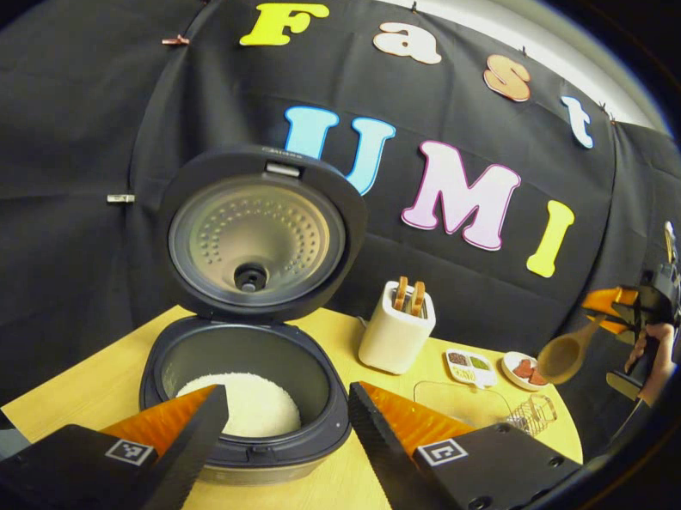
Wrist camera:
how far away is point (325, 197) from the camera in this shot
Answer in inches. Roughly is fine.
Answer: Somewhere near 11 inches.
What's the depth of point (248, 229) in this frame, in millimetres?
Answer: About 291 millimetres from the camera.
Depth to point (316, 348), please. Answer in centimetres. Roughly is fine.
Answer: About 36 centimetres from the camera.
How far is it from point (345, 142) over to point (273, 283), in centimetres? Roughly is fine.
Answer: That's roughly 58 centimetres.
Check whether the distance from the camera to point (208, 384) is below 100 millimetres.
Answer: No.
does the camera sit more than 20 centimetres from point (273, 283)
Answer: Yes.
